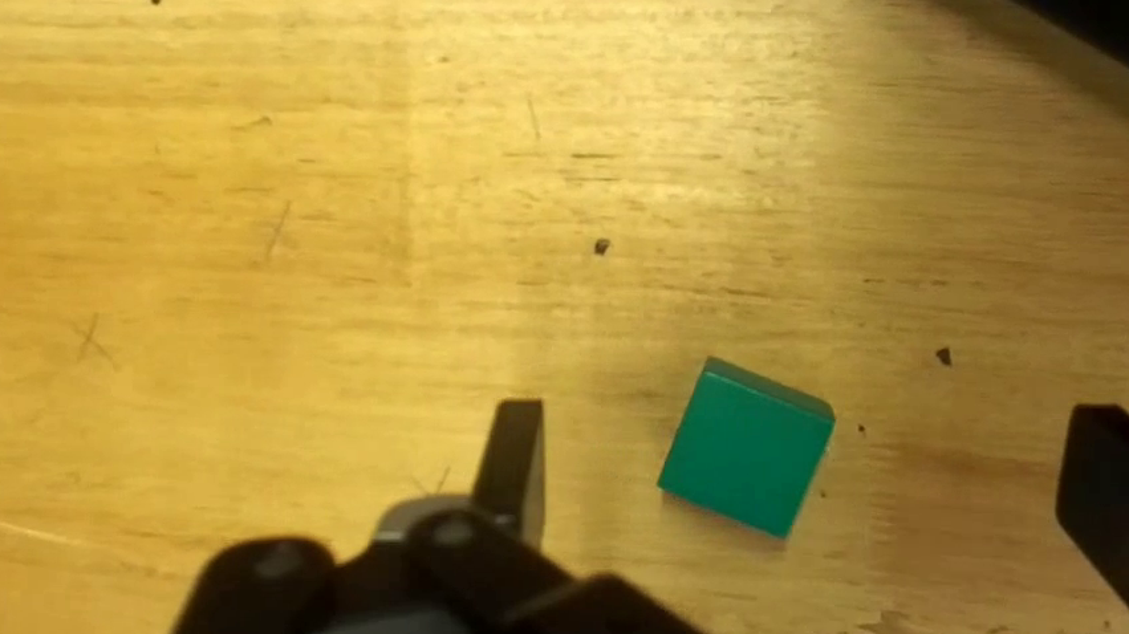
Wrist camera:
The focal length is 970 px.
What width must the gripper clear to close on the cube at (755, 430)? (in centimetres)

Roughly 3.3 centimetres.

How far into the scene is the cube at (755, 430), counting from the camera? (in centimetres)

Maybe 22.4 centimetres.

